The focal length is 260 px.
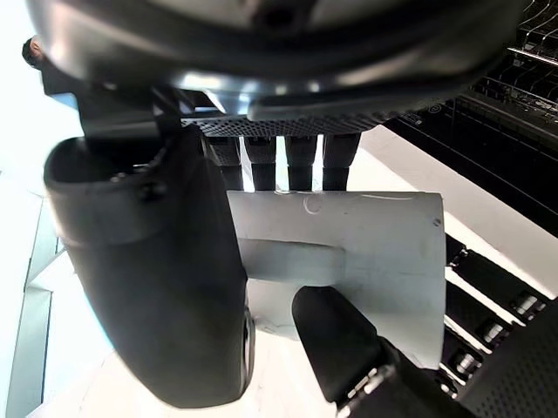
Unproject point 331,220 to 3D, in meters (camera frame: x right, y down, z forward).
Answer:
(0.018, 0.003, 0.097)

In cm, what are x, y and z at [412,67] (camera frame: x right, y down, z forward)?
(2.3, -2.6, 4.6)

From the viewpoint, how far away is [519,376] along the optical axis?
96mm

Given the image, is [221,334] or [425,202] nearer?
[221,334]

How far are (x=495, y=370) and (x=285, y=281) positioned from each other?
9.3 centimetres

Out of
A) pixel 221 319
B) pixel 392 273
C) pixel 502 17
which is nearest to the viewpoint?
pixel 502 17

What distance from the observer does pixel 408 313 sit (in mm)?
92

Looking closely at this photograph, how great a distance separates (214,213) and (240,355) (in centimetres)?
4.3

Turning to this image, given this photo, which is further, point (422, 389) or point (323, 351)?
point (323, 351)

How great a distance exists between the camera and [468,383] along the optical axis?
107 mm

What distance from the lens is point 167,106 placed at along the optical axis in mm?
48

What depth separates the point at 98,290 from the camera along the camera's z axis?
0.161ft

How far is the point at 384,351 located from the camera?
0.070 m

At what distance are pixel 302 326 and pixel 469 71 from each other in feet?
0.247

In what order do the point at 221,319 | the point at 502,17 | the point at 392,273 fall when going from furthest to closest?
the point at 392,273 > the point at 221,319 > the point at 502,17

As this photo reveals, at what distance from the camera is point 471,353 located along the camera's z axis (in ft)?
0.372

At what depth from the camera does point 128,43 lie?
0.039m

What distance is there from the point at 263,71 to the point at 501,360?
0.445 ft

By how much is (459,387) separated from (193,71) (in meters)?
0.147

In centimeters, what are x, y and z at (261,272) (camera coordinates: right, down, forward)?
(-0.7, 2.0, 8.8)

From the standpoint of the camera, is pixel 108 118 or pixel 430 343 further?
pixel 430 343

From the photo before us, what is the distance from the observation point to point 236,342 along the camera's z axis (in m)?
0.069

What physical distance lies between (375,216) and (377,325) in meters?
0.039
